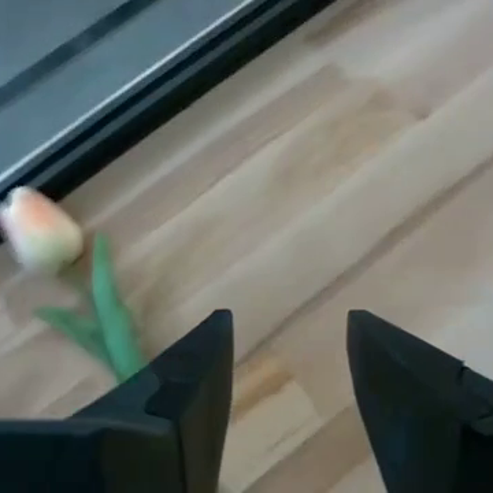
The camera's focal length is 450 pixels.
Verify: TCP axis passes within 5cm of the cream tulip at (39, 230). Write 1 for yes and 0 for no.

0

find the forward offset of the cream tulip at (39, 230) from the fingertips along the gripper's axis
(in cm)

11.9cm

